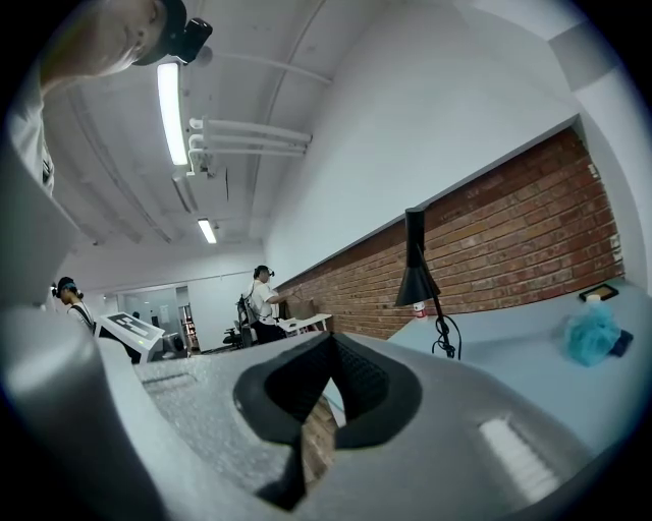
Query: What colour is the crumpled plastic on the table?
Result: The crumpled plastic is light blue.
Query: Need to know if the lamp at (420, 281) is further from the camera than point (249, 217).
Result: Nope.
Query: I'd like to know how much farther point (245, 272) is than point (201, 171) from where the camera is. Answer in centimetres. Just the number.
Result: 284
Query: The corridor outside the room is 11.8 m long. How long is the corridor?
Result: The corridor is 11.8 m long.
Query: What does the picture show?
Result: A wide-angle view of a room with a brick wall, a desk lamp on a table, and several people wearing headgear.
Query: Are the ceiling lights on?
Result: Yes, the ceiling lights are on.
